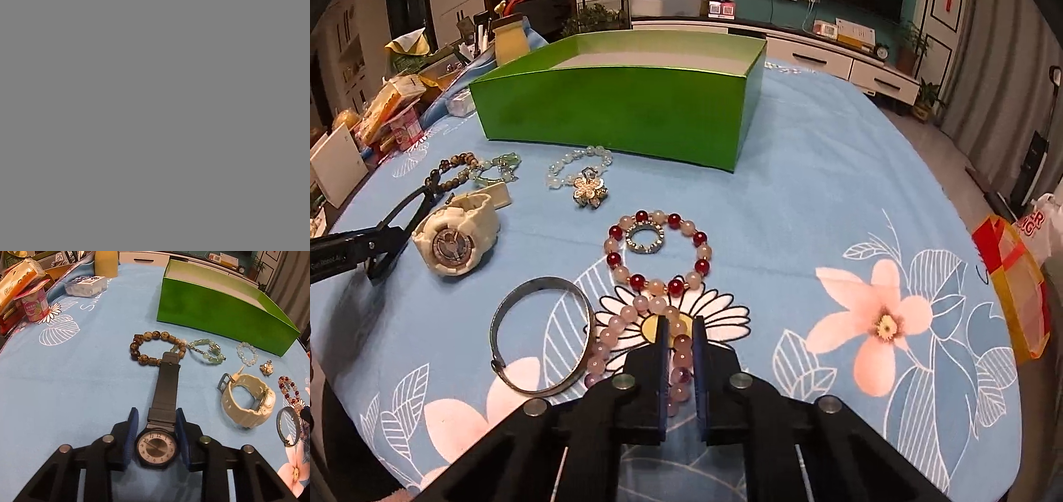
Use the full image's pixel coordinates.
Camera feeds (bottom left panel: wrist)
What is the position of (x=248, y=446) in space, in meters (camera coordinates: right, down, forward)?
(0.055, 0.042, 0.066)

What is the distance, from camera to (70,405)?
123mm

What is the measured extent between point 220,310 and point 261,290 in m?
2.740

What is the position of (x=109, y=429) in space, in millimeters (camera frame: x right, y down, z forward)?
(-39, 46, 117)

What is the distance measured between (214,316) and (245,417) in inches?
5.88

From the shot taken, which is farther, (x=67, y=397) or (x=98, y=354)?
(x=98, y=354)

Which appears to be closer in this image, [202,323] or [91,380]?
[91,380]

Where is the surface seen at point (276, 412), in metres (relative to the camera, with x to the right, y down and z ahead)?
(0.169, 0.051, 0.147)

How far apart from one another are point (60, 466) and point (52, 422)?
76mm

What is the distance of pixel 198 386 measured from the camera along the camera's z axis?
15.5 centimetres

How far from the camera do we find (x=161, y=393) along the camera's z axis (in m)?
0.123

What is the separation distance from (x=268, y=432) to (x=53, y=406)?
24.4 cm

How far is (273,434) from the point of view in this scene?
0.418ft

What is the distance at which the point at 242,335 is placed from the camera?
0.680 feet

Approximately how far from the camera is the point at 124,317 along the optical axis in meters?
0.213

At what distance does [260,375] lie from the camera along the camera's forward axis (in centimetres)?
18.1

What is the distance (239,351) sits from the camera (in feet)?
0.657

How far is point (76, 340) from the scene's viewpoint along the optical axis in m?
0.174

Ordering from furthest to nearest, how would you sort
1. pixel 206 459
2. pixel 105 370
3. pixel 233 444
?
pixel 105 370
pixel 233 444
pixel 206 459

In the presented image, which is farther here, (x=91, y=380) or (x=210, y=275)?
(x=210, y=275)

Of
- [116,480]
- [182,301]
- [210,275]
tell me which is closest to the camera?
[116,480]

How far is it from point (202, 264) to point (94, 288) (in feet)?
5.941

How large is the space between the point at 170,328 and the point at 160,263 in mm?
1730
